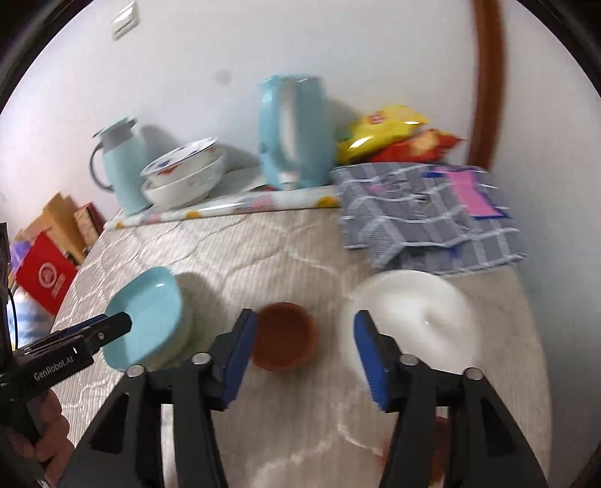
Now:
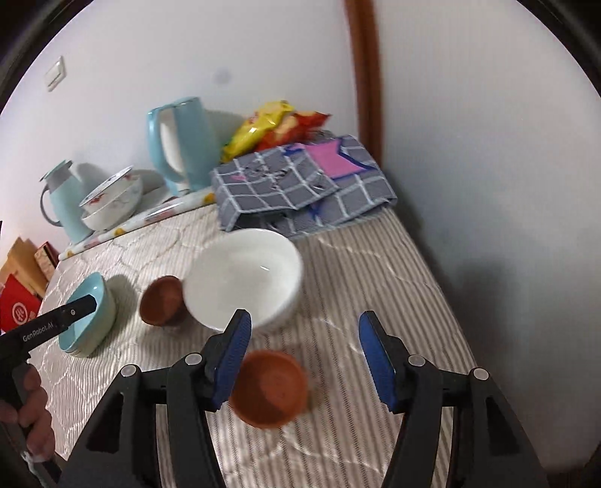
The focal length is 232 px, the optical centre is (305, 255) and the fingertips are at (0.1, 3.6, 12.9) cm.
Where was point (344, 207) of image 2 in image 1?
[484, 254]
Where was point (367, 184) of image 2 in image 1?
[504, 233]
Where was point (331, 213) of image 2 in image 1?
[467, 256]
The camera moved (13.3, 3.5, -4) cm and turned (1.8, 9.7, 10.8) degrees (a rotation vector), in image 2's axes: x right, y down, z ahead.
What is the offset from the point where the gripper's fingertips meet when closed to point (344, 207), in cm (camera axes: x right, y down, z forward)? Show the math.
In image 1: (484, 254)
Lens distortion: too large to triangulate
Depth by eye ≈ 32.3 cm
Right of the camera ≈ 5.6 cm
Down from the camera ≈ -6.9 cm
From the fingertips = (right, down, depth) - fingertips = (5.6, -6.9, 32.3) - (0.1, 3.6, 12.9) = (5.5, -10.5, 19.4) cm
Between the fingers? no
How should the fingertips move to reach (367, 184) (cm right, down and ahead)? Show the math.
In image 1: (504, 233)
Lens distortion: too large to triangulate
Depth by eye ≈ 31.7 cm
Right of the camera ≈ 9.1 cm
Down from the camera ≈ -10.4 cm
From the fingertips = (right, down, depth) - fingertips = (9.1, -10.4, 31.7) - (0.1, 3.6, 12.9) = (9.0, -14.0, 18.8) cm
Between the fingers? no
